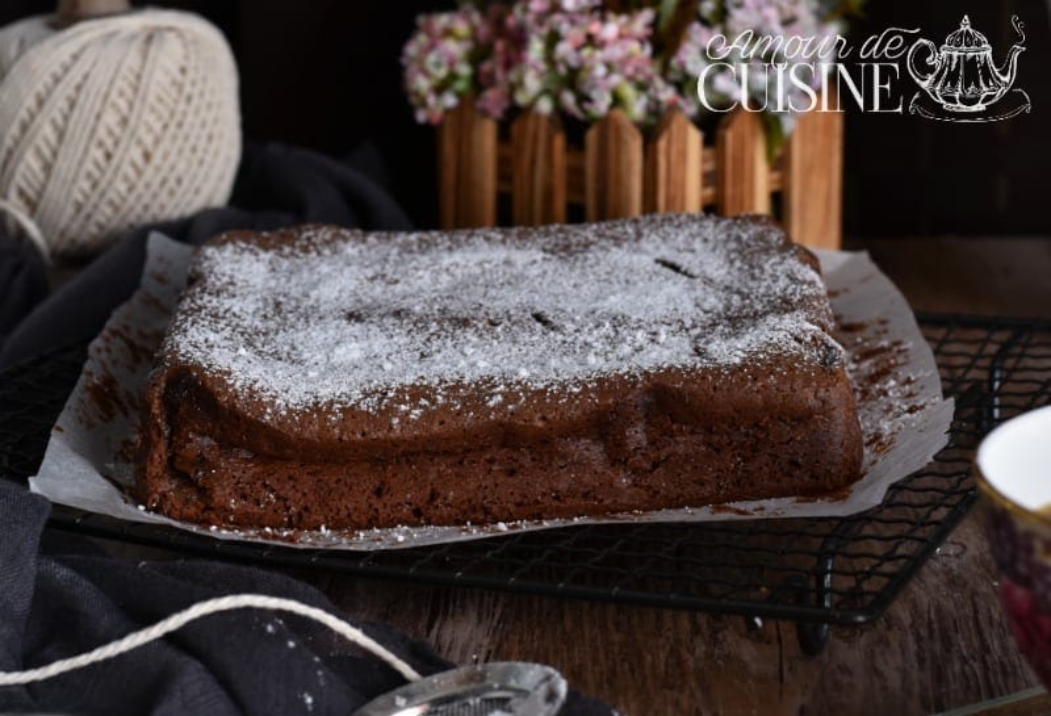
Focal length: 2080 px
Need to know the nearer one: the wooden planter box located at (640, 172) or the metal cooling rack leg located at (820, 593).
the metal cooling rack leg
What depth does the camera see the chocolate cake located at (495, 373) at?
23.5 inches
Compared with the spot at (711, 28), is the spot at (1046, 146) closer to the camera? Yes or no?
no
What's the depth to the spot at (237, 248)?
27.3 inches
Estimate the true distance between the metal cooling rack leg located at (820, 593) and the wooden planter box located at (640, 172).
10.9 inches
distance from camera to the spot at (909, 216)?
36.8 inches
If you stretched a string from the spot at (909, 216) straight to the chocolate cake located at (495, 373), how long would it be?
15.3 inches
